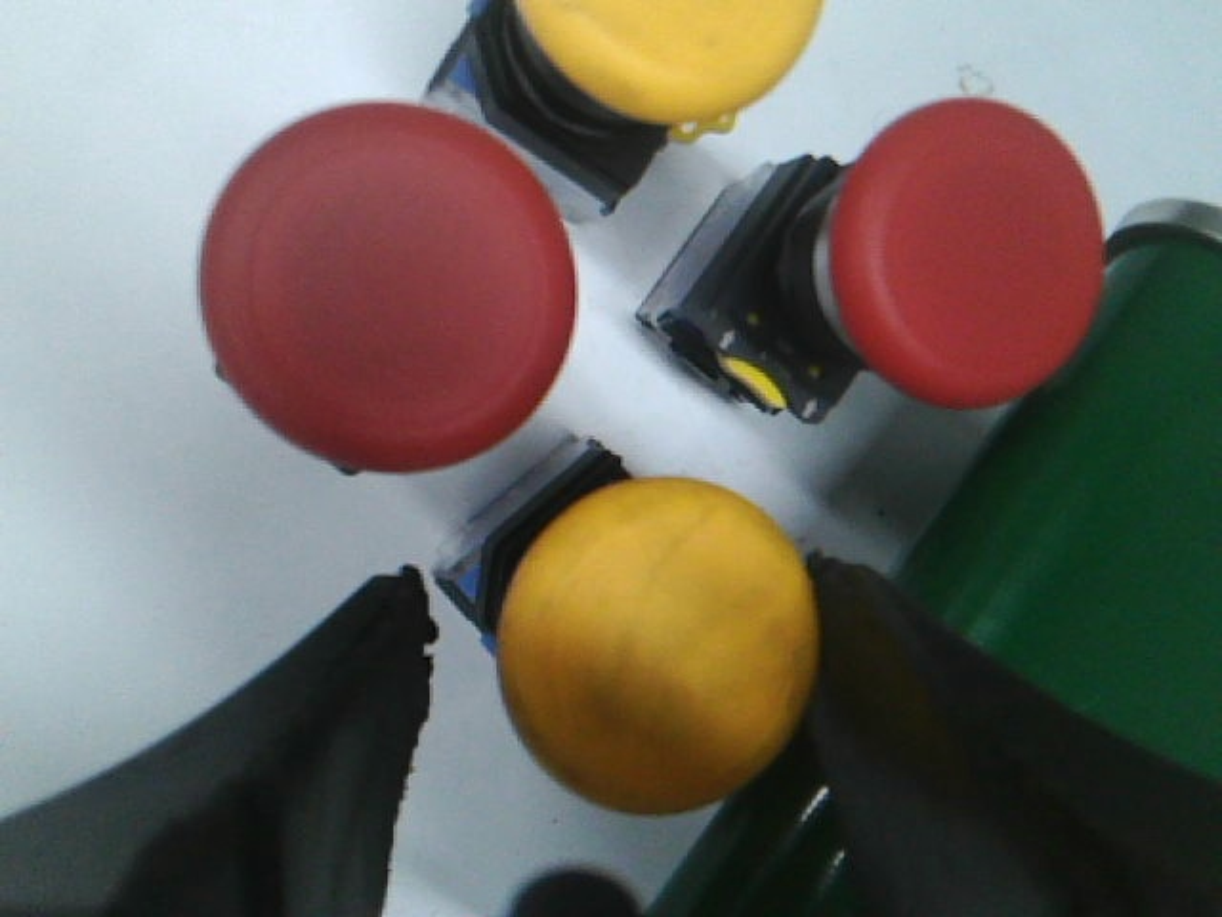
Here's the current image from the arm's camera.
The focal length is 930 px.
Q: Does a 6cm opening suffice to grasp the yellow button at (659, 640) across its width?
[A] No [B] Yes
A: B
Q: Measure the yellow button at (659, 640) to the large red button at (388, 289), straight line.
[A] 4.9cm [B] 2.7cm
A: A
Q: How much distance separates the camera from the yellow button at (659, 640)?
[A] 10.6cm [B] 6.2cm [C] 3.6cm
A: A
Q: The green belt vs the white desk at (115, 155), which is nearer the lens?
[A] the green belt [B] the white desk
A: A
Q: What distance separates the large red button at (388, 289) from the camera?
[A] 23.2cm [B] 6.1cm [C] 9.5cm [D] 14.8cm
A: C
